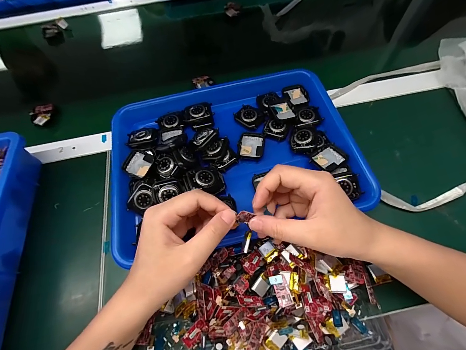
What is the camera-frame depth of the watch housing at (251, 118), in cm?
35.5
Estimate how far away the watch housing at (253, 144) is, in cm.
33.3
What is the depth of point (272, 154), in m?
0.311
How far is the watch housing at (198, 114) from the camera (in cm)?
35.4
